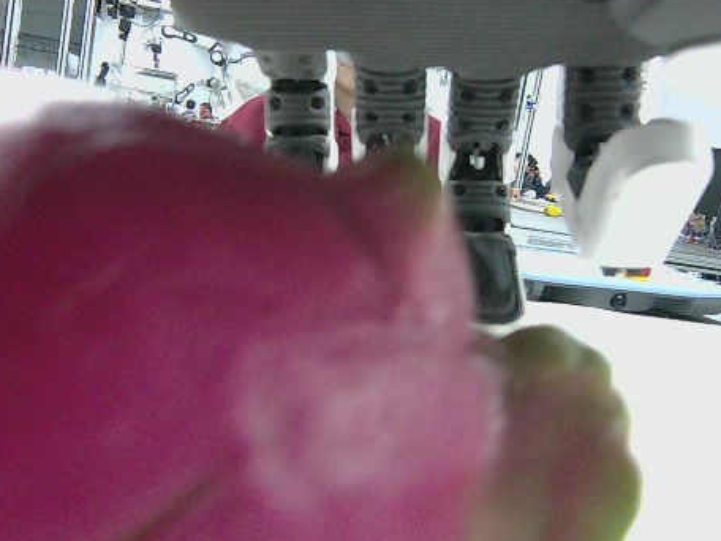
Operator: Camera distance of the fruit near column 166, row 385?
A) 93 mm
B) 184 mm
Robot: A
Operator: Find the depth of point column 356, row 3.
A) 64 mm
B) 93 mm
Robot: B
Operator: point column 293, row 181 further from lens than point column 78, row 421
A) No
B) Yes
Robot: B
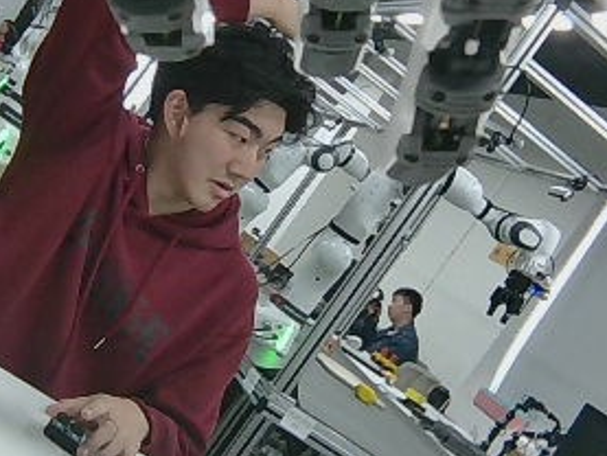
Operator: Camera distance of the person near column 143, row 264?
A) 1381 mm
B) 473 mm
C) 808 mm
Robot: A
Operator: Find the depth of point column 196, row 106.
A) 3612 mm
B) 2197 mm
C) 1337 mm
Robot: C
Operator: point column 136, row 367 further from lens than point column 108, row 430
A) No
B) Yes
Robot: B
